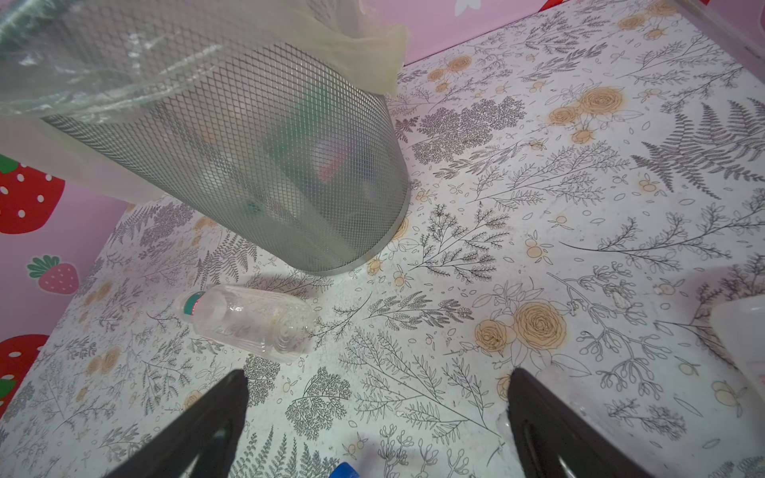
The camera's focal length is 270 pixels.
Is the bin at (248, 165) found on the right side of the jaws from the camera's view? Reply YES or NO.
=> NO
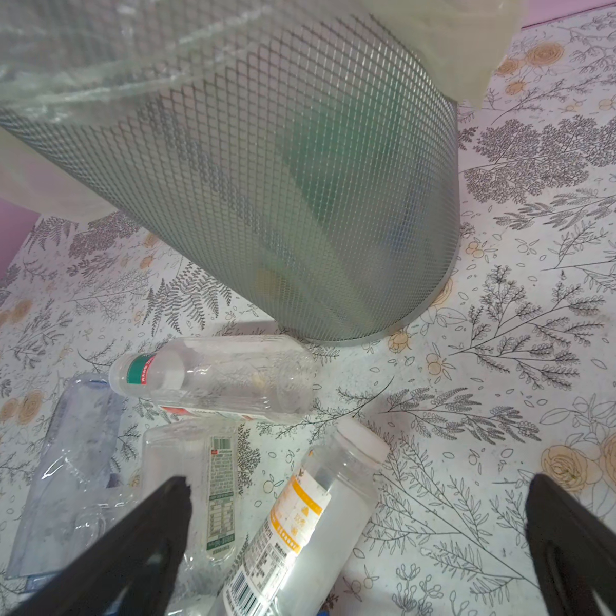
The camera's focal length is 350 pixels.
Is the orange bottle at (313, 523) found on the right side of the jaws from the camera's view? Reply YES or NO.
=> NO
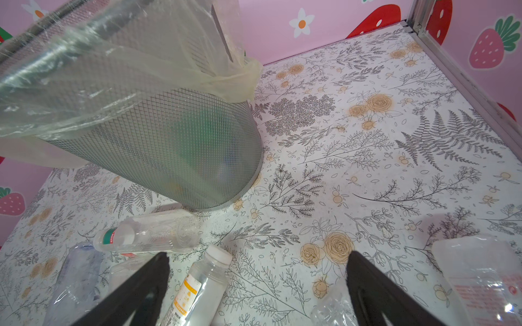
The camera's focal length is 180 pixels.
Is the white-capped bottle found on the right side of the jaws from the camera's view? Reply YES or NO.
=> NO
